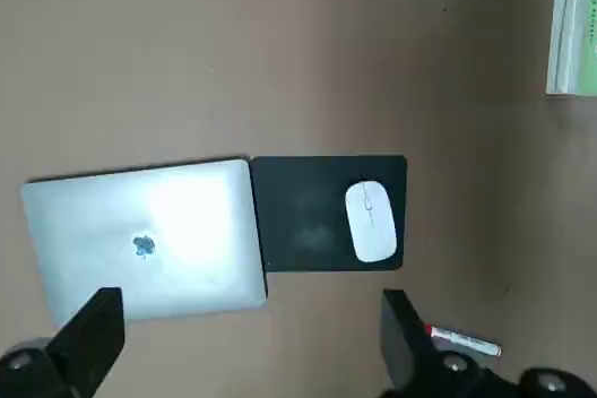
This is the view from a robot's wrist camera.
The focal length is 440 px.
how wide would u say the silver laptop at [167, 234] is
Use inches. Number only.
8.2
Guess the length of the silver laptop at [167, 234]. Use inches. Number only.
11.9
What's the depth of the book at [591, 57] in this frame? Use inches. Number only.
20.4
